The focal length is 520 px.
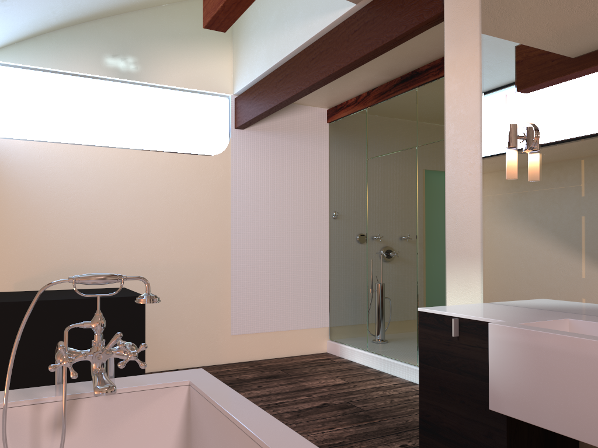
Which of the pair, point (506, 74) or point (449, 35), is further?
point (449, 35)

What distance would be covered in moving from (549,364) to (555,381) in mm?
44

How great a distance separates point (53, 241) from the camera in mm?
4121

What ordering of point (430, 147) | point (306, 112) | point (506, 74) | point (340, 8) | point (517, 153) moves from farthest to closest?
point (306, 112) → point (430, 147) → point (340, 8) → point (506, 74) → point (517, 153)

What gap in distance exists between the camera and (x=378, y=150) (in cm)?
460

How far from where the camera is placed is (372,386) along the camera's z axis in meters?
4.04

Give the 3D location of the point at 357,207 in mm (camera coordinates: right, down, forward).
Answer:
(552, -351, 4866)

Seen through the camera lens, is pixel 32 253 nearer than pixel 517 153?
No

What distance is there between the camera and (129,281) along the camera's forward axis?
440 centimetres

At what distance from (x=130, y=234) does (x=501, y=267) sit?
10.6ft

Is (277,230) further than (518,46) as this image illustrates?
Yes

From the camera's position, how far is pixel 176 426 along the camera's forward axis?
164 cm

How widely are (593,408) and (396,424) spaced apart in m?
2.00

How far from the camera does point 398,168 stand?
14.2 feet

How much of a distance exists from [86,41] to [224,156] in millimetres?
1473

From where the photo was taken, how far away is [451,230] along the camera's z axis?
2.36 m

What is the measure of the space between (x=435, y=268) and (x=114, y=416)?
288 centimetres

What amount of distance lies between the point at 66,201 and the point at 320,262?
242 cm

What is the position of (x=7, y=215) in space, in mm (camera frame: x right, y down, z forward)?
(-2241, -224, 3976)

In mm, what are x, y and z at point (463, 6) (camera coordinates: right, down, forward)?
(746, -1080, 2339)

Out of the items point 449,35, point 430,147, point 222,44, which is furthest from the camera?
point 222,44

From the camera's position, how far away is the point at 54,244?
4.13m

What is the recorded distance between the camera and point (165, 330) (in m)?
4.55
